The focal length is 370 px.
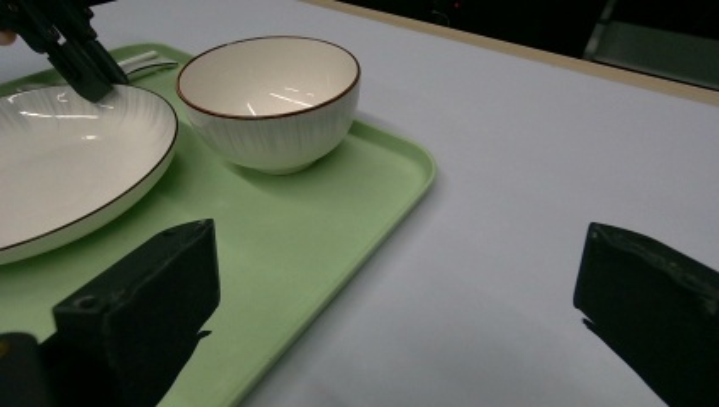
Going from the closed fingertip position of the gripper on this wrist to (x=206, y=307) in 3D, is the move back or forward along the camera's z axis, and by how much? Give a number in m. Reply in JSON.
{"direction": "back", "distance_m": 0.027}

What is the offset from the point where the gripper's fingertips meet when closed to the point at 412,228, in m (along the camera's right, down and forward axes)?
(0.025, 0.009, 0.120)

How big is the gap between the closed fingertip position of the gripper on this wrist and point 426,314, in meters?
0.10

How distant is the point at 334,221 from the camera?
0.23 meters

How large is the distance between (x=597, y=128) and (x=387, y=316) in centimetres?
26.0

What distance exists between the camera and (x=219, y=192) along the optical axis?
0.25 metres

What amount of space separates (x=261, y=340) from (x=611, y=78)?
0.42 m

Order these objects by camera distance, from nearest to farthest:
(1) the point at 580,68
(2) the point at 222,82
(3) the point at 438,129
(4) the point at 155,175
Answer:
(4) the point at 155,175, (2) the point at 222,82, (3) the point at 438,129, (1) the point at 580,68

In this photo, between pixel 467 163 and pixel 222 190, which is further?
pixel 467 163

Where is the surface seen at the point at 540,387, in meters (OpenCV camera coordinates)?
(0.081, 0.083, 0.164)

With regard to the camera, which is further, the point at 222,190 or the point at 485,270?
the point at 222,190

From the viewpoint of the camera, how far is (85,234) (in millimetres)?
207

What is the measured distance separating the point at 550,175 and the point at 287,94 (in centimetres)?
21.0

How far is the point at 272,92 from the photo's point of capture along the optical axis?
11.59 inches

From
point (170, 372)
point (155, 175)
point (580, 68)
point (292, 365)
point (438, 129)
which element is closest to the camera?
point (170, 372)

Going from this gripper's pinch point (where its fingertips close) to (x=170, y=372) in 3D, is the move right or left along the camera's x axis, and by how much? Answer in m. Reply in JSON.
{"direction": "left", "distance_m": 0.046}

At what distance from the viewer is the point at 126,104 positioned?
0.29 meters

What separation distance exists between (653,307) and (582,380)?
122 millimetres

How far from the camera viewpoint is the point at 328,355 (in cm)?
17.5

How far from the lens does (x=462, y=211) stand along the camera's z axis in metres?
0.24

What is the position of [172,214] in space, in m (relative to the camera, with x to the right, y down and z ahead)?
(-0.119, 0.007, 0.234)

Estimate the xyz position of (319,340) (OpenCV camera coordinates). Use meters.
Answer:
(-0.019, 0.067, 0.180)

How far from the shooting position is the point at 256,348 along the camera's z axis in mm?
173

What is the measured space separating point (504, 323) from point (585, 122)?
226 millimetres

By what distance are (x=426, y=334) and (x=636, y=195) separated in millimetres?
191

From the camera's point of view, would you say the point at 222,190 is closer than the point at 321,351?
No

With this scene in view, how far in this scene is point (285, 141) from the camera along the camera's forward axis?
223mm
